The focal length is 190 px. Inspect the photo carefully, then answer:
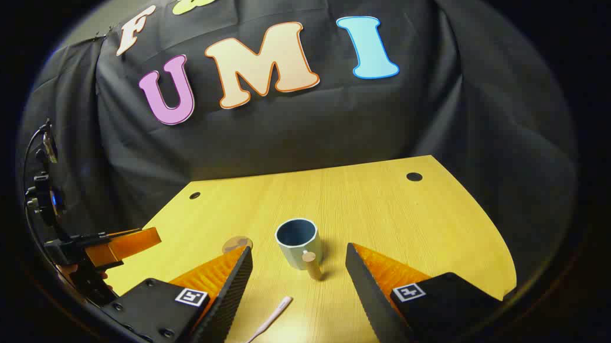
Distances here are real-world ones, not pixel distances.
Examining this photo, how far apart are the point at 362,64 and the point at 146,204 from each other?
3.806 ft

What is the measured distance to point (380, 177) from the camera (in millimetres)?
575

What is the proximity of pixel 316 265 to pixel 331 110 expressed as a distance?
53.7 cm

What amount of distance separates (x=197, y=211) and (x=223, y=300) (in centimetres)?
60.2

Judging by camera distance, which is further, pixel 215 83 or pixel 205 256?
pixel 215 83

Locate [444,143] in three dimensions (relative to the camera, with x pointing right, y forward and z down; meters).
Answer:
(0.582, 0.617, -0.129)

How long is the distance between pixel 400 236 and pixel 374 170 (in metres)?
0.323

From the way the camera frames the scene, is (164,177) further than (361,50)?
Yes

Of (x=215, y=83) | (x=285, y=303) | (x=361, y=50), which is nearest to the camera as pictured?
(x=285, y=303)

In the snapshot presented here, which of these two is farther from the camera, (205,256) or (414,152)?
(414,152)

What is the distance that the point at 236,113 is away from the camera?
0.617 metres

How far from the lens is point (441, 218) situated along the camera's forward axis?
0.350 m

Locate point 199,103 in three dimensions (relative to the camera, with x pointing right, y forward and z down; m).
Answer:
(-0.399, 0.583, -0.292)

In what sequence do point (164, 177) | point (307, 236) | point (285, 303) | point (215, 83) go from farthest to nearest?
1. point (164, 177)
2. point (215, 83)
3. point (307, 236)
4. point (285, 303)

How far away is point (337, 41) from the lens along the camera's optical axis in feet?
1.581

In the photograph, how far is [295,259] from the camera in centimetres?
30.0

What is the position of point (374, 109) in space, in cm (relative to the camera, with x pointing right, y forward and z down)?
(24.7, 59.8, -24.5)

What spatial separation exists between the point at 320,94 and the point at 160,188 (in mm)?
820

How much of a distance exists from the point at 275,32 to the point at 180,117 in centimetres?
50.1

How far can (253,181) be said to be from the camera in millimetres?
709

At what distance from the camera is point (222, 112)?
0.611m

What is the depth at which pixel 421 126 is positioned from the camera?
0.616 m

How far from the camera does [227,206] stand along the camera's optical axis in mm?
573
